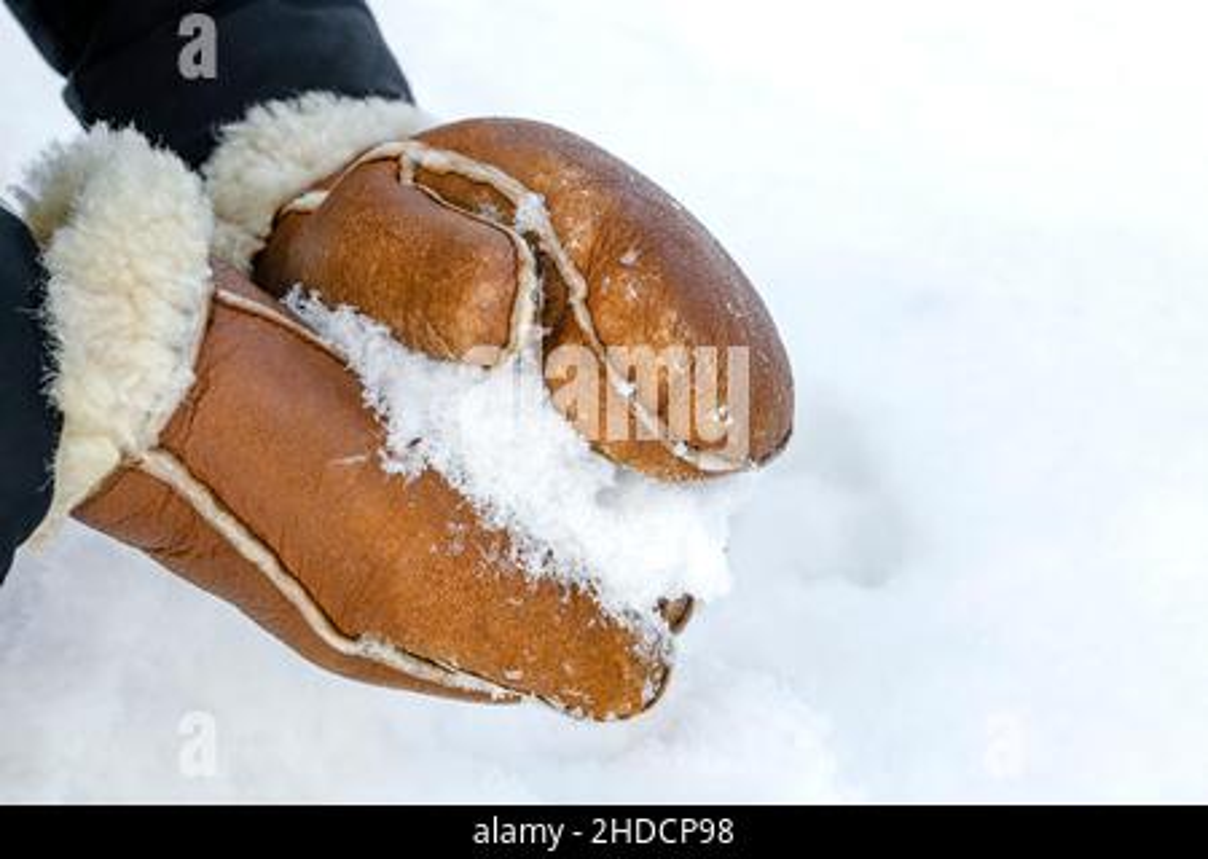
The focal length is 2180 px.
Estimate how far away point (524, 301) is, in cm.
68.6
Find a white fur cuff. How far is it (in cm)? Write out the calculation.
Location: (116, 299)
Opposite edges: (52, 530), (127, 132)
Apparent size = √((127 − 52)² + (530 − 132)²) = 405 px
True size ≈ 12.9 cm
Distance from the camera = focal length × true size / apparent size = 2180 × 12.9 / 405 = 69.4 cm
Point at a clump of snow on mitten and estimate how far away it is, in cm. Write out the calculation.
Location: (532, 471)
Opposite edges: (285, 299), (726, 589)
Apparent size = √((726 − 285)² + (589 − 299)²) = 528 px
True size ≈ 17.5 cm
Distance from the camera = focal length × true size / apparent size = 2180 × 17.5 / 528 = 72.3 cm
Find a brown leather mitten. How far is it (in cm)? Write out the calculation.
Location: (280, 463)
Opposite edges: (28, 216), (624, 715)
Apparent size = √((624 − 28)² + (715 − 216)²) = 777 px
True size ≈ 25.7 cm
Distance from the camera = focal length × true size / apparent size = 2180 × 25.7 / 777 = 72.1 cm
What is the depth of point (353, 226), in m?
0.73
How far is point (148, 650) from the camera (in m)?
0.91
